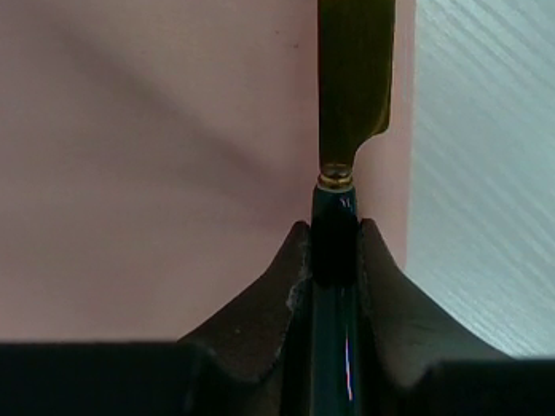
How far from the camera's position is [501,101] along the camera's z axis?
0.160 m

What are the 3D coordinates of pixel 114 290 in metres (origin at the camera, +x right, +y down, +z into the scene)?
(-0.041, 0.021, 0.167)

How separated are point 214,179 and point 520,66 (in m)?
0.084

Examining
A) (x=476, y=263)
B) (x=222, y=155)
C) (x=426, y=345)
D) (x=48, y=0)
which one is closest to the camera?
(x=426, y=345)

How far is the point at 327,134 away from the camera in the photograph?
0.142 meters

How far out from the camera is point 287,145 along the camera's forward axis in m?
0.156

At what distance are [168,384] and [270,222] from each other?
128mm

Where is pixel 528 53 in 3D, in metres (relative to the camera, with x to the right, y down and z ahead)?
(0.065, -0.040, 0.155)

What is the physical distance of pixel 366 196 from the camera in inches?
6.56

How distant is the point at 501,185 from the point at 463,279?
1.24 inches

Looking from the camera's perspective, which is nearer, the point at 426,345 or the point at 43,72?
the point at 426,345

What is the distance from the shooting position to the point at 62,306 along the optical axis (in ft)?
0.548

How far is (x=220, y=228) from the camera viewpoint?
16.4cm

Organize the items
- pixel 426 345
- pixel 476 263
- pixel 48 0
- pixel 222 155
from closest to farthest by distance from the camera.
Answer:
1. pixel 426 345
2. pixel 48 0
3. pixel 222 155
4. pixel 476 263

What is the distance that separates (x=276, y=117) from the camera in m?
0.152

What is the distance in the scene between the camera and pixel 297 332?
0.304ft

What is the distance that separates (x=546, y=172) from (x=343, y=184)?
0.067m

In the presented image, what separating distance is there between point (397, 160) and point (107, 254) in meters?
0.078

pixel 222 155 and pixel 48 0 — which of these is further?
pixel 222 155

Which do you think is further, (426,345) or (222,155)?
(222,155)

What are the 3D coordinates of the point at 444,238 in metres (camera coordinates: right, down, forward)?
(0.048, 0.009, 0.177)

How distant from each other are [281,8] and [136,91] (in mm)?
38

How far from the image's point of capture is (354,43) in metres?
0.133
